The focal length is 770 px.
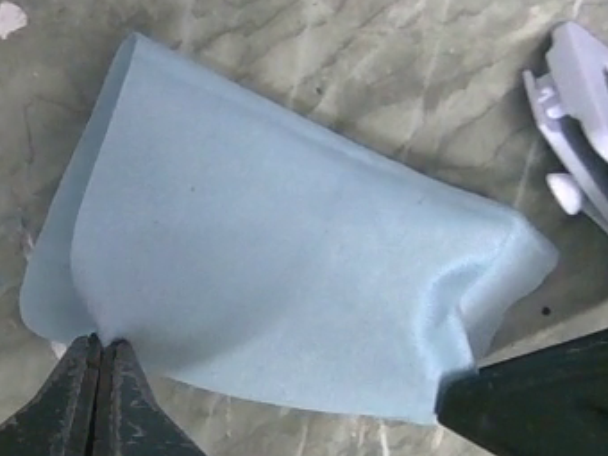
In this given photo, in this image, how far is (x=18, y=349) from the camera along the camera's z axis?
0.159 m

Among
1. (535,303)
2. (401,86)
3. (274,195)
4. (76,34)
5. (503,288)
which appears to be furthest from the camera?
(535,303)

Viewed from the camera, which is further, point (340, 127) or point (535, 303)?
point (535, 303)

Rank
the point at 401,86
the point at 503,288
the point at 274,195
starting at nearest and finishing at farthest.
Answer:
the point at 274,195
the point at 401,86
the point at 503,288

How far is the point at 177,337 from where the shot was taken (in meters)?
0.163

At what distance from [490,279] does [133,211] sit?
0.333ft

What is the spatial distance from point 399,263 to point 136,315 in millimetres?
65

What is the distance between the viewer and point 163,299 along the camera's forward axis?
0.521 ft

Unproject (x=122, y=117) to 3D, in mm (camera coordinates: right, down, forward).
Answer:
(-35, -22, 147)

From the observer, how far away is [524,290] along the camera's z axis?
9.02 inches

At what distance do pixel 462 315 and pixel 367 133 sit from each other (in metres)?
0.055

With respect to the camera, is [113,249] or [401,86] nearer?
[113,249]

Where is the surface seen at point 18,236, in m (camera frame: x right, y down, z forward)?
(-0.058, 0.002, 0.151)

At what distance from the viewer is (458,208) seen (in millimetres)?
197

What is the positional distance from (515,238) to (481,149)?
24 mm

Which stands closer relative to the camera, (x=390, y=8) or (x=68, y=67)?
(x=68, y=67)

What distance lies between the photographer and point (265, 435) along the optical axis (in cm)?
20.6

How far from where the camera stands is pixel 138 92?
5.82 inches

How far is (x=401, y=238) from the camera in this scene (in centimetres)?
18.7

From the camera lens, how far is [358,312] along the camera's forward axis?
0.616ft

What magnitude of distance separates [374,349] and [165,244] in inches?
2.53

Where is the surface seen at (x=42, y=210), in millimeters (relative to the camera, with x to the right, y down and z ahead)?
(-54, -4, 152)

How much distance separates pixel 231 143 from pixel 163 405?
6.8 cm
